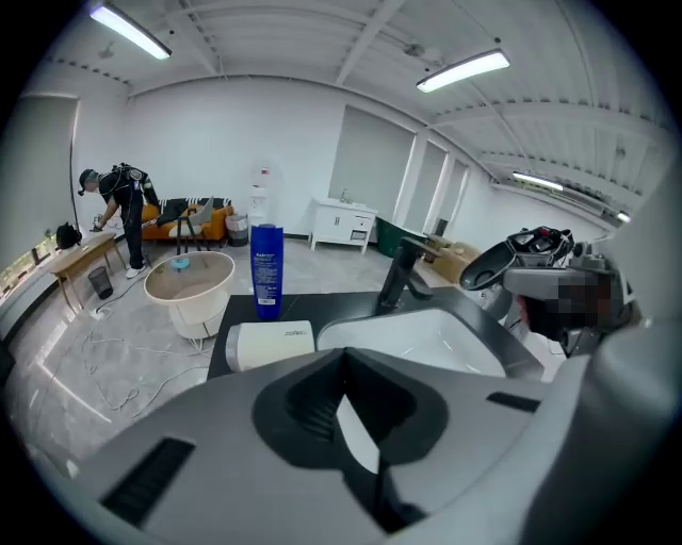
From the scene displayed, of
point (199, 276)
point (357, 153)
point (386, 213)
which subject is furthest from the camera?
point (386, 213)

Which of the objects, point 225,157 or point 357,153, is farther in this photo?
point 357,153

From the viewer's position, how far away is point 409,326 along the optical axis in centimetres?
39.1

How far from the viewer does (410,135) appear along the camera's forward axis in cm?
245.1

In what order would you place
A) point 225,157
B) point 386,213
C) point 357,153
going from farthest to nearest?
point 386,213 → point 357,153 → point 225,157

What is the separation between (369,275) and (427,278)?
3.489 feet

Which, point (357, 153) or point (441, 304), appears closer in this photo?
point (441, 304)

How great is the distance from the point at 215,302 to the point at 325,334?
33.82 inches

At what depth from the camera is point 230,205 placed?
7.081 feet

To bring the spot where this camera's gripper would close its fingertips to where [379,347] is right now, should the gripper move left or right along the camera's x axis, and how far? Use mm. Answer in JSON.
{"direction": "right", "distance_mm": 81}

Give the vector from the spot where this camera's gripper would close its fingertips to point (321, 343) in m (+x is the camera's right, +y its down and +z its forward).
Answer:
(-0.045, 0.076, 0.166)

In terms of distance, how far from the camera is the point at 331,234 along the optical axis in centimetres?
249.8

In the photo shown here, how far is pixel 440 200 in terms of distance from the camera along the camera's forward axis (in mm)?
3212

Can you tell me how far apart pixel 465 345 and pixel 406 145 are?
3580mm

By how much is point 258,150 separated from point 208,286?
212.9 cm

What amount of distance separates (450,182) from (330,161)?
9.232ft

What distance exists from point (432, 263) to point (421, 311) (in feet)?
9.795

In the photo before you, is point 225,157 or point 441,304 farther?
point 225,157

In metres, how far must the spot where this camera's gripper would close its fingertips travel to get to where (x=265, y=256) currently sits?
0.203

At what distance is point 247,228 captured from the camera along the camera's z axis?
7.125 feet

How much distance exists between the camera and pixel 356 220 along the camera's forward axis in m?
2.500

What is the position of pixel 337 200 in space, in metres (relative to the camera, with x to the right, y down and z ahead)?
(-0.080, -1.254, 2.672)

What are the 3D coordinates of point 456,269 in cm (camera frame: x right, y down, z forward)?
(193.8, -3.8, 238.0)

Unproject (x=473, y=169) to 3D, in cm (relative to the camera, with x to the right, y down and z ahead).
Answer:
(329.9, -257.0, 293.7)

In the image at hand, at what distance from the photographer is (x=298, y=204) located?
8.305ft

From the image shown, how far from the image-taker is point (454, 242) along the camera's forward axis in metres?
3.860

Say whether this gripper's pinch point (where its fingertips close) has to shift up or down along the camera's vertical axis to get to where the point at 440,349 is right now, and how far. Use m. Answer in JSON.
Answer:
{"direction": "down", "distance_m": 0.171}
